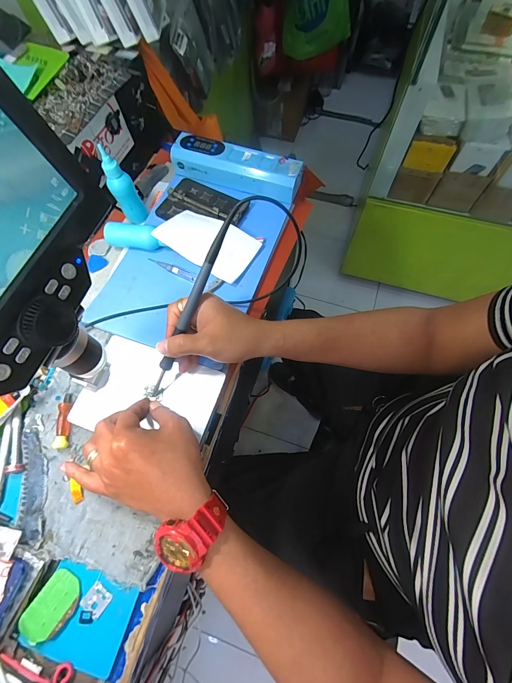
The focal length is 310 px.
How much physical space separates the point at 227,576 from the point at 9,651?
0.788ft

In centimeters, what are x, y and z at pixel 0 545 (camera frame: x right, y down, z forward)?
(-25.9, 20.7, 31.6)

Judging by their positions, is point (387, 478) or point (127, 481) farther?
point (387, 478)

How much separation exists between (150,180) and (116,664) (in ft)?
2.116

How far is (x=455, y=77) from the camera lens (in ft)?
2.630

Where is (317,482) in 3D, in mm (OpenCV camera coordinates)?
(109, 249, 551)

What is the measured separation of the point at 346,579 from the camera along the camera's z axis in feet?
1.572

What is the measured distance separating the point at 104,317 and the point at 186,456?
0.233 m

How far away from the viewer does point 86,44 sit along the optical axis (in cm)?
46.1

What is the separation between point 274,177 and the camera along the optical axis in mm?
479

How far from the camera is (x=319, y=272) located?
55.01 inches

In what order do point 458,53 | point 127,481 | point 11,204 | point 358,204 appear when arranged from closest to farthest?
point 11,204 → point 127,481 → point 458,53 → point 358,204

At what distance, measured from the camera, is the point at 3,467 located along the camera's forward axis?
0.363 meters

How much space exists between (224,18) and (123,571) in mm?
1141

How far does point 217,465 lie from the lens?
60.3 centimetres

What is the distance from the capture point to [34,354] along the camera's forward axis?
0.185 m

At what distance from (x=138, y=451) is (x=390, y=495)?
1.008ft

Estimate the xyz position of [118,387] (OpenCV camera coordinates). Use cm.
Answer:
(-17.4, 5.9, 39.5)

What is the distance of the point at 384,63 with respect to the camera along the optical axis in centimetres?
206.6

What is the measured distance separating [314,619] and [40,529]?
0.301m

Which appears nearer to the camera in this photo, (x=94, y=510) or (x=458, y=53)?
(x=94, y=510)

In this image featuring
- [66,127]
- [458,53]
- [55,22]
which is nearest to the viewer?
[66,127]

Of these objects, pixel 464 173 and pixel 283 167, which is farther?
pixel 464 173
